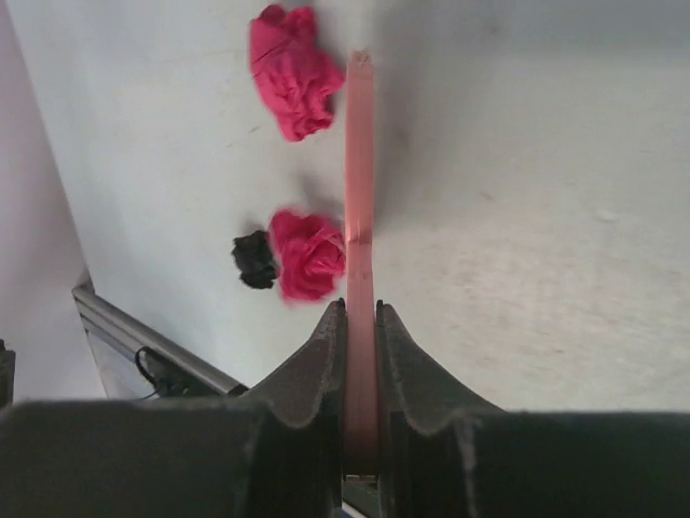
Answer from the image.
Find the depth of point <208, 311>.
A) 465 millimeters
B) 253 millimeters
A

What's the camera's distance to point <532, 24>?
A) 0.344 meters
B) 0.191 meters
B

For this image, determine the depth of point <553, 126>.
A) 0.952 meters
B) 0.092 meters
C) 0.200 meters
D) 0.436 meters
C

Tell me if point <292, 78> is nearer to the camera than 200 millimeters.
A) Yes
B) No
B

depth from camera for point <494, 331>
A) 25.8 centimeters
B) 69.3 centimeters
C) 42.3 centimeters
A

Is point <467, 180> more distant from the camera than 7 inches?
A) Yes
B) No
A

